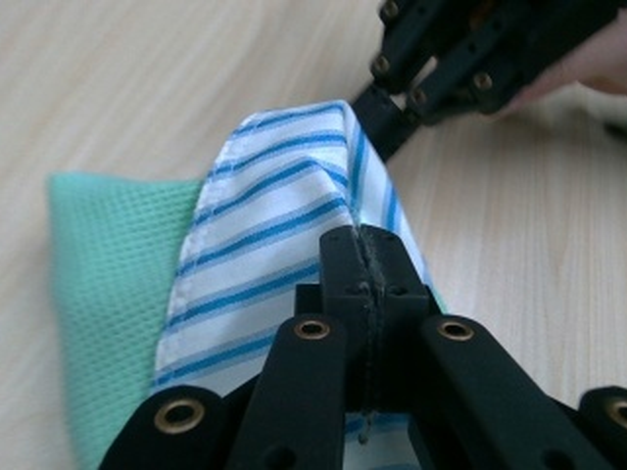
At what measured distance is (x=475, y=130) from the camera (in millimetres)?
247

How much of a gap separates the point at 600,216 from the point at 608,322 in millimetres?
65

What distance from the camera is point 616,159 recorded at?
0.845 feet

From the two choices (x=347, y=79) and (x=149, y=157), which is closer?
(x=149, y=157)

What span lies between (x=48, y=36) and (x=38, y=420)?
0.196m

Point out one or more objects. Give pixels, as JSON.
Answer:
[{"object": "striped cloth", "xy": [285, 208]}]

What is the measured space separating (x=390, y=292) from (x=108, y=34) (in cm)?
23.6

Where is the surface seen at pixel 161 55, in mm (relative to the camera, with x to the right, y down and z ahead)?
(-84, -99, 233)

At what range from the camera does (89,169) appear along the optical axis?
188 mm

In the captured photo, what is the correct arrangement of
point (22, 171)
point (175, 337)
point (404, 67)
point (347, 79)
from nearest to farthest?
point (175, 337), point (404, 67), point (22, 171), point (347, 79)

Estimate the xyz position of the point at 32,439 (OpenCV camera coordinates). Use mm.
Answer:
(-88, 64, 133)

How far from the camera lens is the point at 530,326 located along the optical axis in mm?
186

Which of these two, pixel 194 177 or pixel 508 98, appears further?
pixel 194 177

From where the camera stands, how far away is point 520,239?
0.692ft

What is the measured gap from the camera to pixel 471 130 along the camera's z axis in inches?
9.72

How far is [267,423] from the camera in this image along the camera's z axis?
51mm

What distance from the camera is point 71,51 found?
22.3 centimetres

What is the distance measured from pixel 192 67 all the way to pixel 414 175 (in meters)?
0.134
